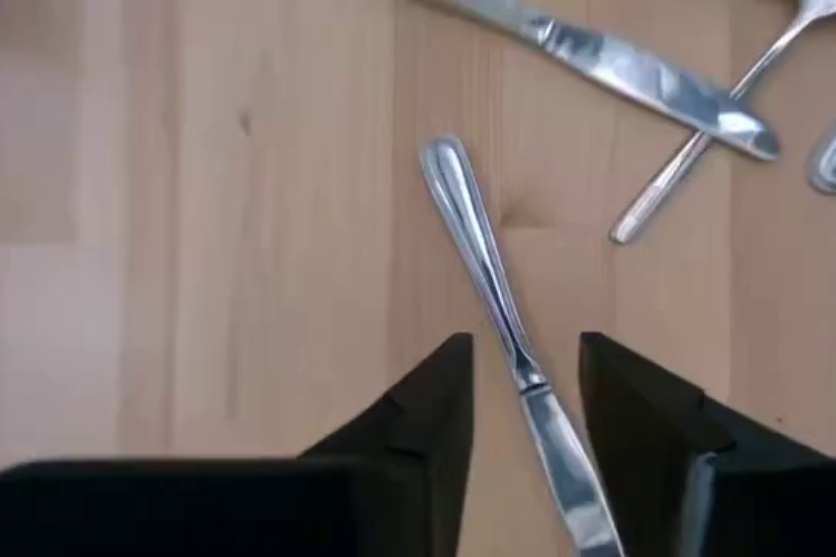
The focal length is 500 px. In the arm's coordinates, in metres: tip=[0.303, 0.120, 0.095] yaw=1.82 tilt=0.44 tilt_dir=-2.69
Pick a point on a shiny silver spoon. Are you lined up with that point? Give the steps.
Shiny silver spoon: pixel (647, 201)
Where the gripper would land: (529, 337)
Offset right in the image ≈ 0.048 m
Offset up in the image ≈ 0.056 m
Image right, in the arm's axes = (cos(yaw), sin(yaw)) = (cos(1.82), sin(1.82)) = (-0.247, 0.969)
Image up, in the arm's axes = (-sin(yaw), cos(yaw)) = (-0.969, -0.247)
Move = offset right × image right + offset up × image up = 0.048 × (-0.247, 0.969) + 0.056 × (-0.969, -0.247) = (-0.066, 0.033) m
Target = tip + move = (0.303, 0.120) + (-0.066, 0.033) = (0.237, 0.153) m
Length of the move = √((-0.066)² + 0.033²) = 0.074 m
Lined up (within 0.02 m)? 0.074 ≥ 0.02, so no
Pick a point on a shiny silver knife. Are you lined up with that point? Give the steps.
Shiny silver knife: pixel (616, 64)
Where the gripper would land: (529, 337)
Offset right in the image ≈ 0.036 m
Offset up in the image ≈ 0.112 m
Image right, in the arm's axes = (cos(yaw), sin(yaw)) = (cos(1.82), sin(1.82)) = (-0.247, 0.969)
Image up, in the arm's axes = (-sin(yaw), cos(yaw)) = (-0.969, -0.247)
Move = offset right × image right + offset up × image up = 0.036 × (-0.247, 0.969) + 0.112 × (-0.969, -0.247) = (-0.117, 0.007) m
Target = tip + move = (0.303, 0.120) + (-0.117, 0.007) = (0.186, 0.127) m
Length of the move = √((-0.117)² + 0.007²) = 0.117 m
Lined up (within 0.02 m)? 0.117 ≥ 0.02, so no
